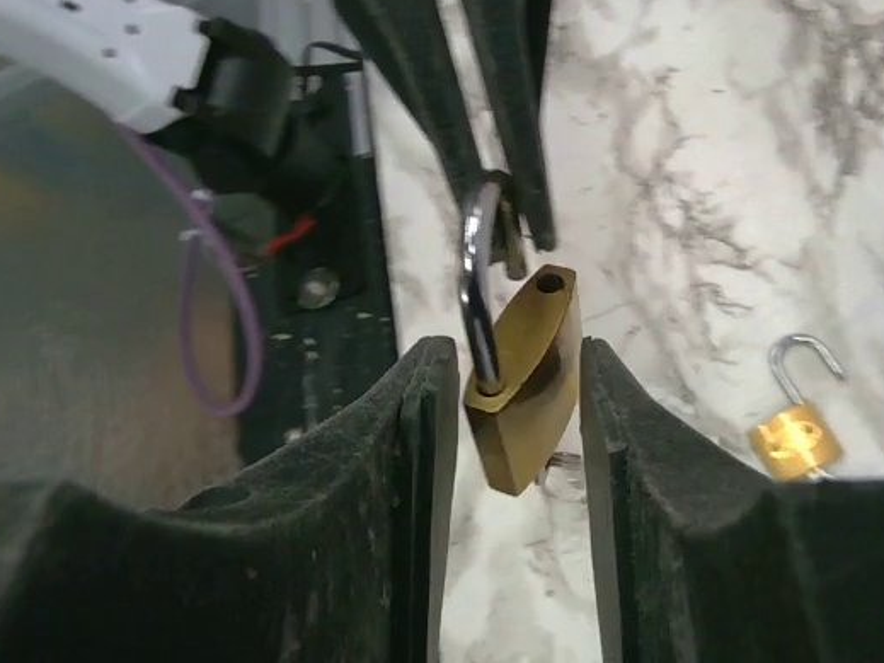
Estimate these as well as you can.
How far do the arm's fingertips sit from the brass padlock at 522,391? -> It measures 0.014 m.
